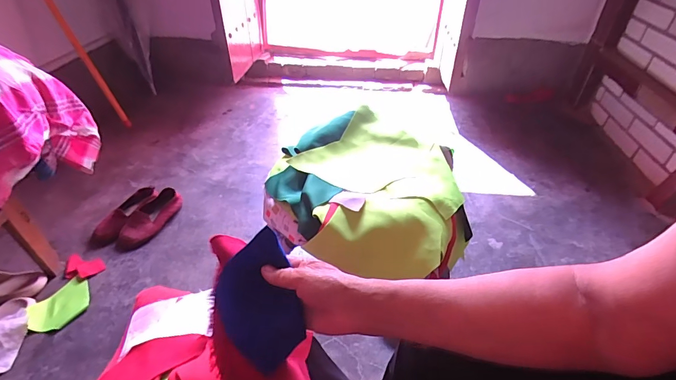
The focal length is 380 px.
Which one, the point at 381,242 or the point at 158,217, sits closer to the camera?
the point at 381,242

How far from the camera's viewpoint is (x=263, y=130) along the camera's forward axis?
1569 millimetres

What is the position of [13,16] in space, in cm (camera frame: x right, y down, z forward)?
(-107.9, -57.7, 125.3)

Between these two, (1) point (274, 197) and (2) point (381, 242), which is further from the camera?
(1) point (274, 197)

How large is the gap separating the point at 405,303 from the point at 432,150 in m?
0.358

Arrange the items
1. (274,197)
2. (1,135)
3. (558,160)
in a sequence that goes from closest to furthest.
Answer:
1. (274,197)
2. (1,135)
3. (558,160)

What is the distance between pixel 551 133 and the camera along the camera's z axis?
157.4 cm

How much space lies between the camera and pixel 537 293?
12.97 inches

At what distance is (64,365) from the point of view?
30.57 inches

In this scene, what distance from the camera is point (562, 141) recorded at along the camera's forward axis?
1.529 metres

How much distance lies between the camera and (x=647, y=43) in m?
1.344

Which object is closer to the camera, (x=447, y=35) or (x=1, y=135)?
(x=1, y=135)

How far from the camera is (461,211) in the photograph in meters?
0.558

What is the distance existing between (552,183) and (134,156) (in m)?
1.490

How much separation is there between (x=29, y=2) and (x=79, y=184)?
652mm

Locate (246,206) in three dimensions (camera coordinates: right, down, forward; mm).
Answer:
(-284, 52, 1174)

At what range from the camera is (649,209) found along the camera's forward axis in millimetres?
1168

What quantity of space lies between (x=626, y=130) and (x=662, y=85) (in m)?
0.197

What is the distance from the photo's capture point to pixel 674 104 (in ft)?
3.727

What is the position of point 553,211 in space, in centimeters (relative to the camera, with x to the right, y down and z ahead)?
(67.4, 6.7, 117.8)

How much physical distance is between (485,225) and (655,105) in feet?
2.298

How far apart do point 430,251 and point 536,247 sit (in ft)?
2.335

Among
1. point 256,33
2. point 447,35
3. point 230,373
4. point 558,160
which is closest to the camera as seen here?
point 230,373
